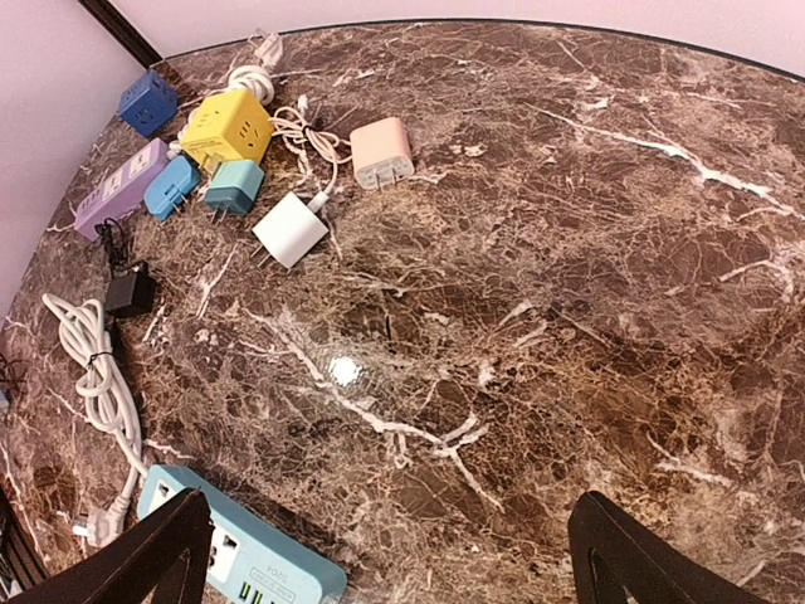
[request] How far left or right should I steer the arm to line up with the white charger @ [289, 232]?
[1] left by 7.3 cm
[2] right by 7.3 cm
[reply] [1] left by 7.3 cm
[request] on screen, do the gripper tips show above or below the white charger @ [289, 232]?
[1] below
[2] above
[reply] [1] below
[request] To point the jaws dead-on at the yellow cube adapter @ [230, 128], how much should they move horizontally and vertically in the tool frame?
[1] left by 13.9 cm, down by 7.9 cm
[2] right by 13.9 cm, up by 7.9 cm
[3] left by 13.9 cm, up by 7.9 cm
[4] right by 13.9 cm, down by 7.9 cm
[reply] [3] left by 13.9 cm, up by 7.9 cm
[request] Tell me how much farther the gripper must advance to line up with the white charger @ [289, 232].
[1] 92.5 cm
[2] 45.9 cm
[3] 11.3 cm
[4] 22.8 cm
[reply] [4] 22.8 cm
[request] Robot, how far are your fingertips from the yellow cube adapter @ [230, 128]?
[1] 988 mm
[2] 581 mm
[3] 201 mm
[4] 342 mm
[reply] [4] 342 mm
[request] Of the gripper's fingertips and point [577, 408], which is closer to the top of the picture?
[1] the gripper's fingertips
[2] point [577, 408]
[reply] [2] point [577, 408]
